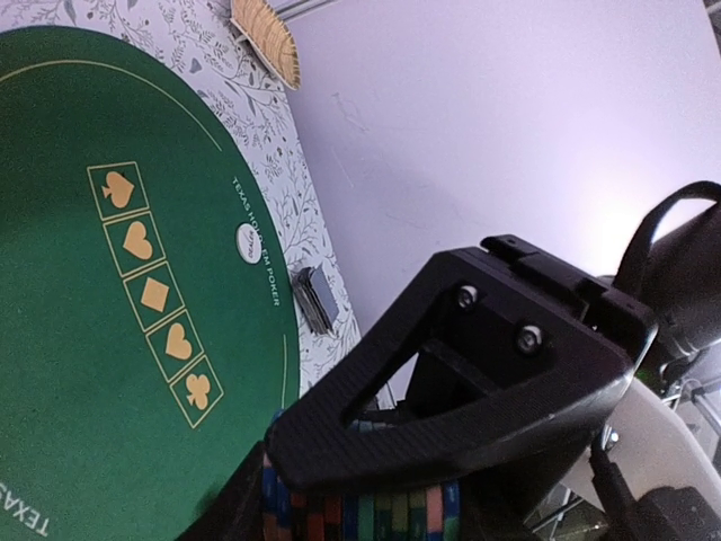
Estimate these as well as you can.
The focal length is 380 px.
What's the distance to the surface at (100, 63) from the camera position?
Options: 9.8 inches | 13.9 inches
9.8 inches
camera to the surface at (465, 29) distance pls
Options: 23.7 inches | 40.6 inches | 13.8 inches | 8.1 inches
23.7 inches
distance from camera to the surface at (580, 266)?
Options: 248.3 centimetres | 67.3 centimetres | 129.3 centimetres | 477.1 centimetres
67.3 centimetres
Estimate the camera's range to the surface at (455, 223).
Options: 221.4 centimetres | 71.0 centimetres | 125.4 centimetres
71.0 centimetres
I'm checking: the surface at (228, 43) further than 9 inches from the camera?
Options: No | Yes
Yes
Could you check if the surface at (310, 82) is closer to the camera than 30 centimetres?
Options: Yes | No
No
